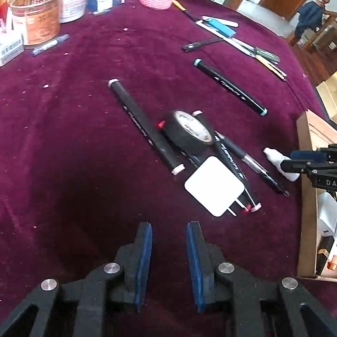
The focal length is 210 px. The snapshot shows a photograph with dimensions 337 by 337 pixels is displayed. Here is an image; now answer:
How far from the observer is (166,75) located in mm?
298

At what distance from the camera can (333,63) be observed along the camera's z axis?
6.889 feet

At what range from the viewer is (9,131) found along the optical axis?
192 millimetres

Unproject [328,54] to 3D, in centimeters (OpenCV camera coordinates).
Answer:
(245.7, -176.7, 218.5)

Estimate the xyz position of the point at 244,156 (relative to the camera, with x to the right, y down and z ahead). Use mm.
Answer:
(102, -17, 271)

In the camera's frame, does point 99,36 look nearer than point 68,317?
No

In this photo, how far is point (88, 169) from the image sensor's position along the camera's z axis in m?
0.21

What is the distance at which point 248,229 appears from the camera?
23.8 centimetres

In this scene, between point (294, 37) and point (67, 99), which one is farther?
point (294, 37)

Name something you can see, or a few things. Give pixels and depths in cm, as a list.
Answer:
- black tape roll [188, 131]: 21.5 cm
- white charger [214, 186]: 21.2 cm

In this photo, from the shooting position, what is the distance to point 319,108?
445 mm

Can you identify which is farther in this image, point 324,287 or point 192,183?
point 324,287

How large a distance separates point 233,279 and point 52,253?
0.17 m

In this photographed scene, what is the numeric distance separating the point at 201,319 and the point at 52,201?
0.20m

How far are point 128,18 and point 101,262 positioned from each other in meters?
0.42

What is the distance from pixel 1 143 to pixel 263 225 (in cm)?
33.7

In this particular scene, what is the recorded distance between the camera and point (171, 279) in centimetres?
19.0

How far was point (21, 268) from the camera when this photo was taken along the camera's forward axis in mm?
146
